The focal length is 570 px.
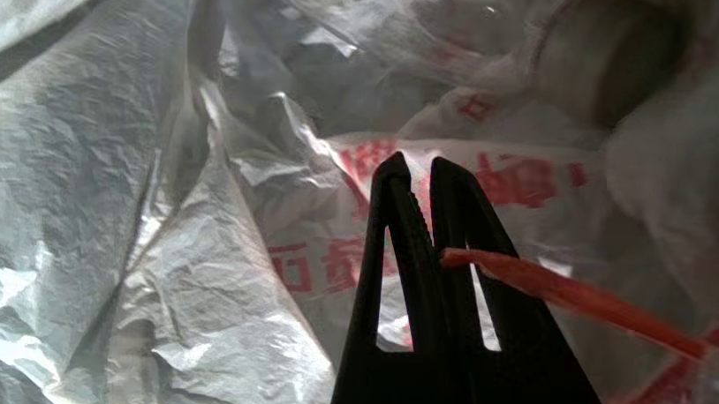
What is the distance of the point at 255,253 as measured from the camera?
0.635ft

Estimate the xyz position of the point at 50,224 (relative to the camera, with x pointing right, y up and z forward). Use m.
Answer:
(-0.099, -0.007, 0.184)

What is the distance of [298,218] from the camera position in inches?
8.01

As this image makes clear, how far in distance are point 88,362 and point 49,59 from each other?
0.103 metres

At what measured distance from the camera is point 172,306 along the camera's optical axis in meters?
0.192

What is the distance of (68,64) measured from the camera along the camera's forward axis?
0.200 meters

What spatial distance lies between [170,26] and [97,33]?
0.028m

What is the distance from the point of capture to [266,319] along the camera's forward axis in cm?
18.1

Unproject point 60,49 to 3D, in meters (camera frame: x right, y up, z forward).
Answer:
(-0.105, 0.053, 0.201)

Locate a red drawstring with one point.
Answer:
(574, 301)

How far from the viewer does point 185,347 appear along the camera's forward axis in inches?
7.34

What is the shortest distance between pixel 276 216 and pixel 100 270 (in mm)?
60

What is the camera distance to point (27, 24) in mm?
147

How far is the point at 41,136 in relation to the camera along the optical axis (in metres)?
0.190
